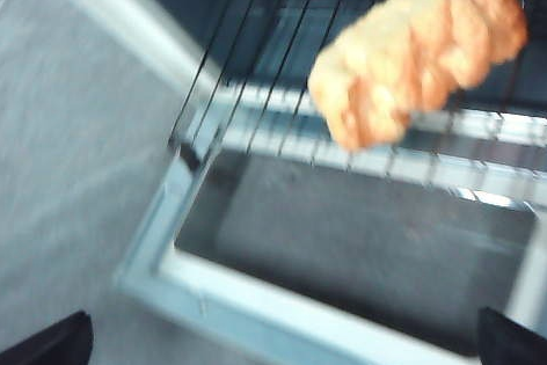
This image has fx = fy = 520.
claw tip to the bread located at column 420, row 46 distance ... 16.0 centimetres
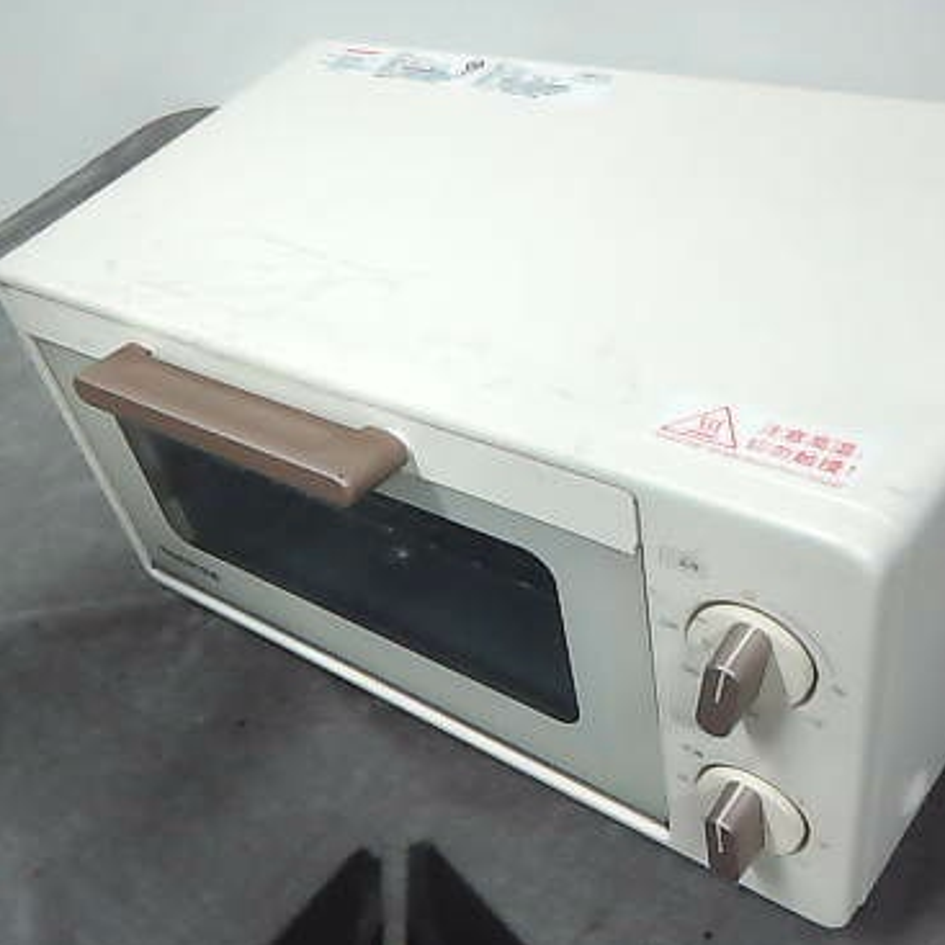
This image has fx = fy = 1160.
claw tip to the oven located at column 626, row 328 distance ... 25.7 centimetres
